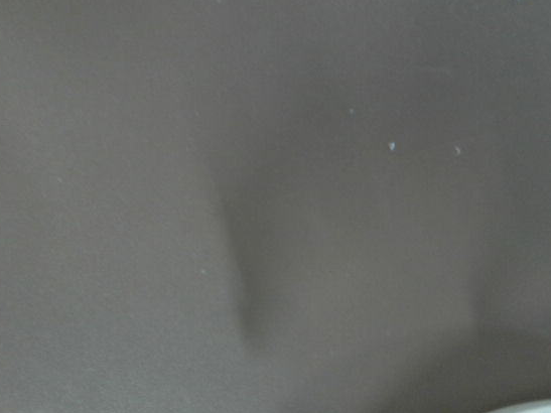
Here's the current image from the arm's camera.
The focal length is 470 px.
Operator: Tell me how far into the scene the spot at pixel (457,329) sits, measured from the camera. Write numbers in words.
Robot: Eighteen centimetres
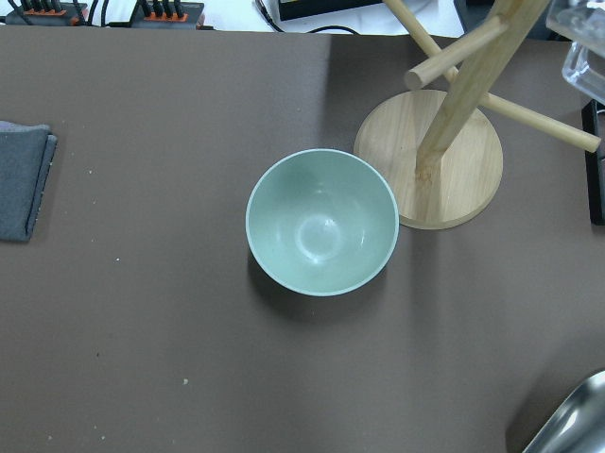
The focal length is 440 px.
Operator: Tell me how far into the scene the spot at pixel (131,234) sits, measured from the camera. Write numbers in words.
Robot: Forty-five centimetres
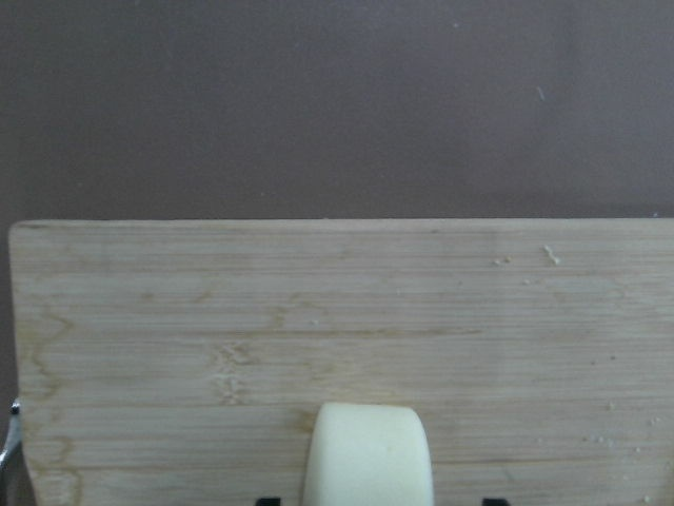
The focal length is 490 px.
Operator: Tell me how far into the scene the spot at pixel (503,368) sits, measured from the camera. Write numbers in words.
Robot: Seventeen centimetres
